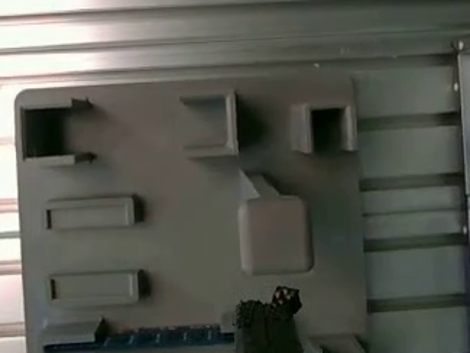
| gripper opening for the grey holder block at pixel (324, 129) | 4.0cm |
